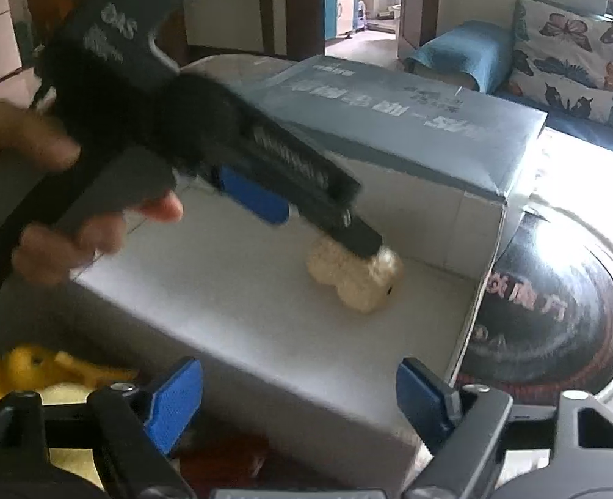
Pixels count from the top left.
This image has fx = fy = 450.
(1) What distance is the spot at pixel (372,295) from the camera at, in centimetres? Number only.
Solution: 27.1
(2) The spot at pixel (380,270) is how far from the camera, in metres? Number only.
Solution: 0.269
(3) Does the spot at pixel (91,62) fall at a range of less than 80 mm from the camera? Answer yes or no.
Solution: No.
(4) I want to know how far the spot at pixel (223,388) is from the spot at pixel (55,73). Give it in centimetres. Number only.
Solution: 15.4
